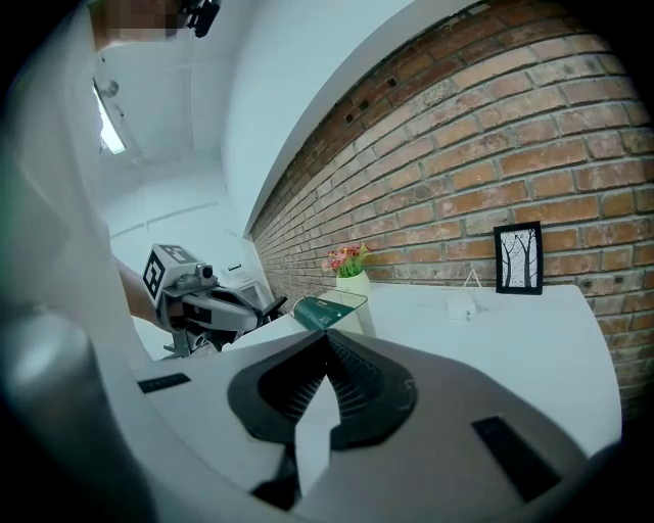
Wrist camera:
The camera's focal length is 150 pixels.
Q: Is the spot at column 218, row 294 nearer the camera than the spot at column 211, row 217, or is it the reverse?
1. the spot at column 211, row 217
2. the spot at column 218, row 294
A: 2
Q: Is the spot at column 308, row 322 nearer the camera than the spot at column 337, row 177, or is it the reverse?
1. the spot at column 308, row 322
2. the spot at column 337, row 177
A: 1
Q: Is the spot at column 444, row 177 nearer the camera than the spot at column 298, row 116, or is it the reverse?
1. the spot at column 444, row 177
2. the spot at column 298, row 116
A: 1
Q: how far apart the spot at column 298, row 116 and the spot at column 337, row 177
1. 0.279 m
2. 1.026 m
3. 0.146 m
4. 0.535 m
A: 1
